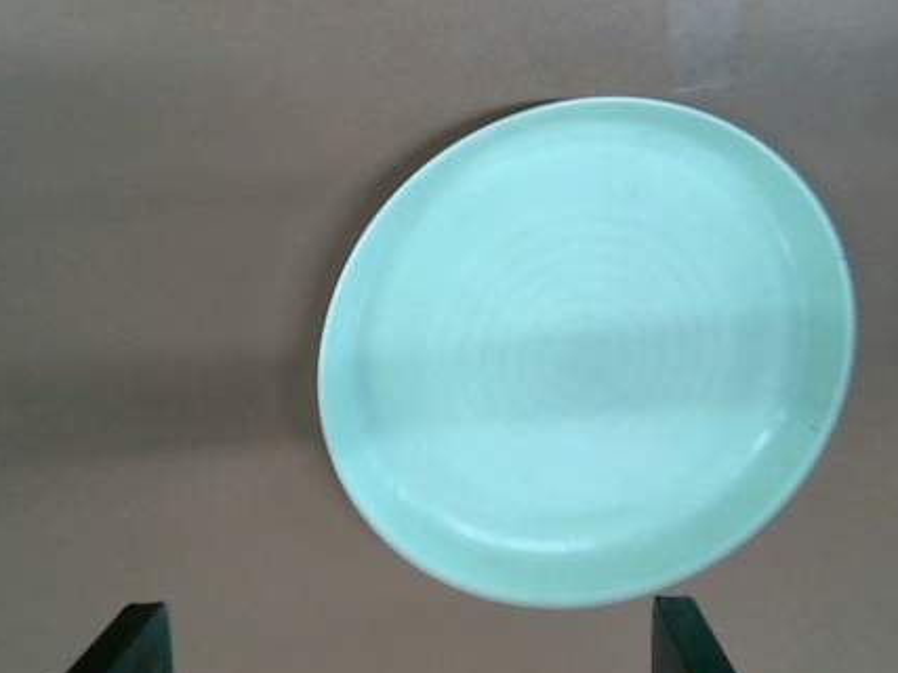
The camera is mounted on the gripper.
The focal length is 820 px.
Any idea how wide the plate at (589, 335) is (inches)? Just about 7.4 inches.
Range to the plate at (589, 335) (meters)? 0.288 meters or so.
